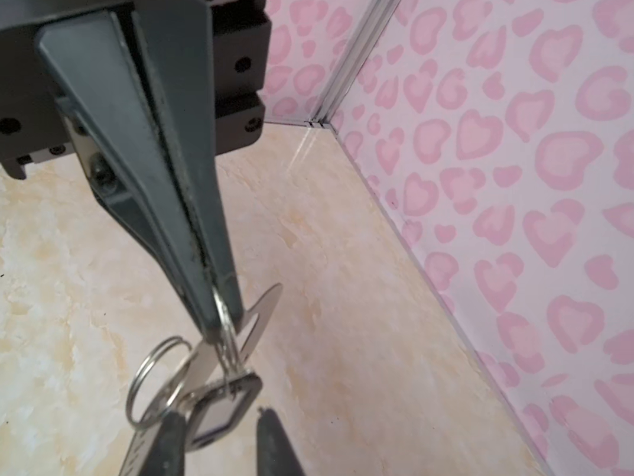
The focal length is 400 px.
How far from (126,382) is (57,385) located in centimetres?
6.6

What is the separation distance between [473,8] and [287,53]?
313 mm

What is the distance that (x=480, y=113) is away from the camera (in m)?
0.67

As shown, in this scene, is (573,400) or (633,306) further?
(573,400)

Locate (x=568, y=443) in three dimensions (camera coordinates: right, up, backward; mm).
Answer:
(299, -237, -608)

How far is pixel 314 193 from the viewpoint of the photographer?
0.72m

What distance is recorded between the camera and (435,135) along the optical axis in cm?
72.7

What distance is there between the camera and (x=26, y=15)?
0.272ft

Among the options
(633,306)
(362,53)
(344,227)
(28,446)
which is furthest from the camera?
(362,53)

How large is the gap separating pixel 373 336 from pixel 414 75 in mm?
438

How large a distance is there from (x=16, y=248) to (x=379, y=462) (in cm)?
46.5

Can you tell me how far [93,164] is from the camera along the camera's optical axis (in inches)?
4.54

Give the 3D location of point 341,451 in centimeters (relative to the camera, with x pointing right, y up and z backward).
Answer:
(2.0, -21.4, -46.5)

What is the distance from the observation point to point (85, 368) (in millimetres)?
367

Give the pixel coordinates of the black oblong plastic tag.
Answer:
(217, 411)

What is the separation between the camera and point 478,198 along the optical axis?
0.68 metres

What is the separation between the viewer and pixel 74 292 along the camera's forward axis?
0.40 meters

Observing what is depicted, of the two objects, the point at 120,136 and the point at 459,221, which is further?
the point at 459,221

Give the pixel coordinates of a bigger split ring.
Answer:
(136, 383)
